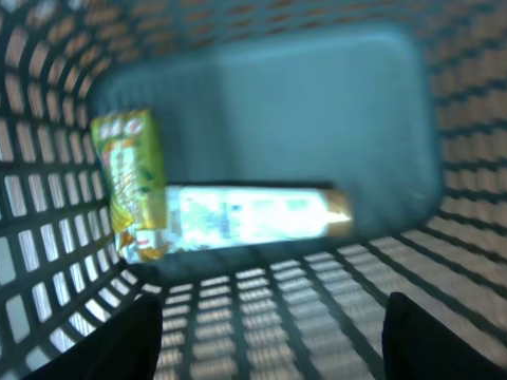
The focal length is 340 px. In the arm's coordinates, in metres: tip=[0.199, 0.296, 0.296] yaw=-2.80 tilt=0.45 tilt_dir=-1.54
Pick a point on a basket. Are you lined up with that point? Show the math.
Basket: at (420, 101)
Going straight down, the gripper lands at: (228, 218)
Error right in the image ≈ 0.214 m
Error up in the image ≈ 0.127 m
Image right, in the arm's axes = (cos(yaw), sin(yaw)) = (cos(-2.80), sin(-2.80)) = (-0.942, -0.335)
Image up, in the arm's axes = (-sin(yaw), cos(yaw)) = (0.335, -0.942)
Move = error right × image right + error up × image up = 0.214 × (-0.942, -0.335) + 0.127 × (0.335, -0.942) = (-0.159, -0.191) m
Target = tip + move = (0.199, 0.296) + (-0.159, -0.191) = (0.040, 0.105) m
Distance to move = √((-0.159)² + (-0.191)²) = 0.249 m
Lined up (within 0.02 m)? 0.249 ≥ 0.02, so no
